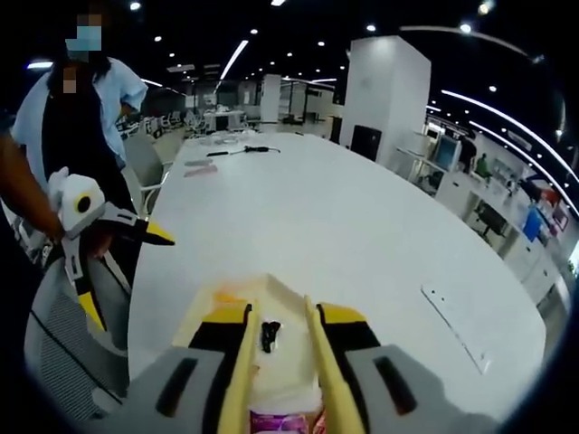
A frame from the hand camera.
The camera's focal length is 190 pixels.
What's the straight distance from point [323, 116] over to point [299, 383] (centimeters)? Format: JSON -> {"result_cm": 709.8}
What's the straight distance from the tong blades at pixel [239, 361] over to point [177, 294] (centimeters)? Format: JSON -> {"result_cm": 30.0}
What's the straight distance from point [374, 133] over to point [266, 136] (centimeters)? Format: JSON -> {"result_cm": 171.9}
